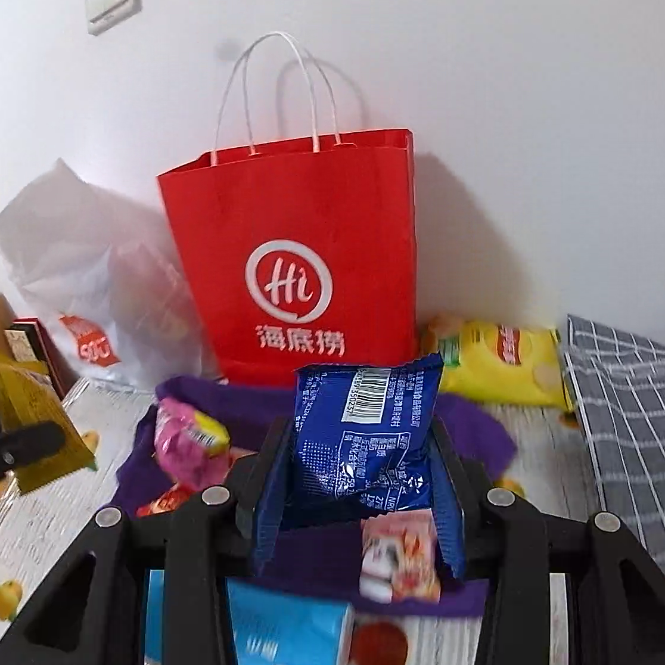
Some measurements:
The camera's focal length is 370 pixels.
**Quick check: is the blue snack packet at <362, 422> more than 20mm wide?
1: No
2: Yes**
2

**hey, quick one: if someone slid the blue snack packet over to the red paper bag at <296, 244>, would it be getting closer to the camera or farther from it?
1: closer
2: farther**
2

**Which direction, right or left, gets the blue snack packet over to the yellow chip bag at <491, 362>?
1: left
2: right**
2

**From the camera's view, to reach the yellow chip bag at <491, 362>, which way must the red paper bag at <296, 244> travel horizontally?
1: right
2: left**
1

